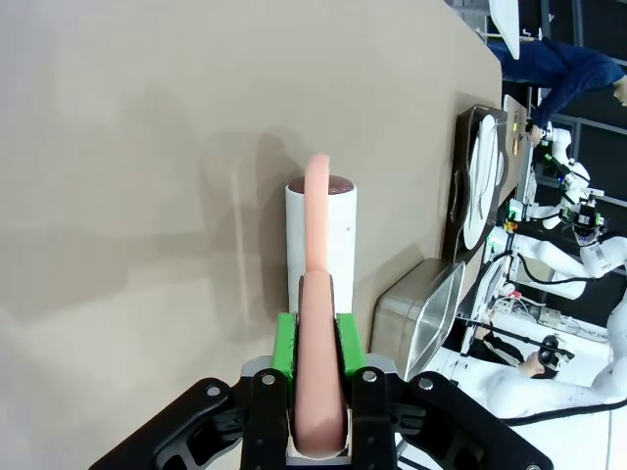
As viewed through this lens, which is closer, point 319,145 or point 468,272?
point 319,145

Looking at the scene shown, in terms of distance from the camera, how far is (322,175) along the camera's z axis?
0.573 ft

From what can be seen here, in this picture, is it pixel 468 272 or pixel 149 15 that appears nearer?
pixel 149 15

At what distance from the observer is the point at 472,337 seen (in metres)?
2.07

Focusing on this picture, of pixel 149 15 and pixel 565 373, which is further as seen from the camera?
pixel 565 373

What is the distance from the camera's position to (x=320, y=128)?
24.1 centimetres

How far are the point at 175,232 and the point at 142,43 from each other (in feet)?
0.31

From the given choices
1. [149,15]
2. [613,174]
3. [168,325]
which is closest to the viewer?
[149,15]

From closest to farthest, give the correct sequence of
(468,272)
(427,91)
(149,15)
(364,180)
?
(149,15) < (364,180) < (427,91) < (468,272)

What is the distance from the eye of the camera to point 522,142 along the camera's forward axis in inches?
83.60

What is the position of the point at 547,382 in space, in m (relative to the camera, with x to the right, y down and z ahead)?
(0.595, 0.359, 0.715)

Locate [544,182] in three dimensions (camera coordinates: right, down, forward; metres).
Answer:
(2.982, -0.748, 3.869)

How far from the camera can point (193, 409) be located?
0.304 ft

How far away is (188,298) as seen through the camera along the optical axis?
7.31 inches

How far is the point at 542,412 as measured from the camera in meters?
0.66

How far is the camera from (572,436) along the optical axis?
57.9 cm

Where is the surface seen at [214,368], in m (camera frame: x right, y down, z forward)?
(-0.063, 0.082, 0.212)

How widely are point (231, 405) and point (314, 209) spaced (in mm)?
103

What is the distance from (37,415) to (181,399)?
0.337ft

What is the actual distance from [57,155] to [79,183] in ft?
0.05

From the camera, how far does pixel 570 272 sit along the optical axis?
1.54m

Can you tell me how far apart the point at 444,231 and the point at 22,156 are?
0.55 metres

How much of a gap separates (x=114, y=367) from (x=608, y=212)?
4870 mm
